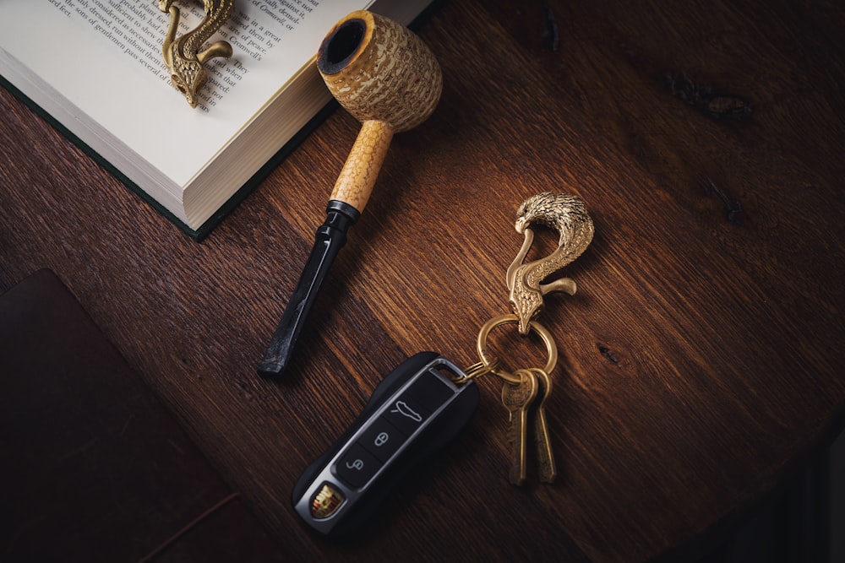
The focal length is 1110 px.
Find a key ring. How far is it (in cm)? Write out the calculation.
Position in the image: (494, 360)
Edge pixels: (477, 345), (557, 347)
Apparent size = √((557 - 477)² + (347 - 345)²) = 80 px
Real size ≈ 3.3 cm
Depth = focal length · real size / apparent size = 1110 · 3.3 / 80 = 45.8 cm
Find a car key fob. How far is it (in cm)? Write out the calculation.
Position in the image: (385, 443)
Edge pixels: (308, 522), (458, 369)
Apparent size = √((458 - 308)² + (522 - 369)²) = 214 px
Real size ≈ 8.4 cm
Depth = focal length · real size / apparent size = 1110 · 8.4 / 214 = 43.6 cm
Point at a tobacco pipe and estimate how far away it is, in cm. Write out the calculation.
Position in the image: (382, 109)
Edge pixels: (278, 375), (397, 25)
Apparent size = √((397 - 278)² + (375 - 25)²) = 370 px
Real size ≈ 15.2 cm
Depth = focal length · real size / apparent size = 1110 · 15.2 / 370 = 45.6 cm
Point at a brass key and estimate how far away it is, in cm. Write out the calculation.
Position in the image: (519, 420)
Edge pixels: (515, 484), (520, 370)
Apparent size = √((520 - 515)² + (484 - 370)²) = 114 px
Real size ≈ 4.6 cm
Depth = focal length · real size / apparent size = 1110 · 4.6 / 114 = 44.8 cm
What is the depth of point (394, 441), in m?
0.432
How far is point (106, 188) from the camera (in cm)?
48.3
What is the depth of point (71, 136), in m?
0.485
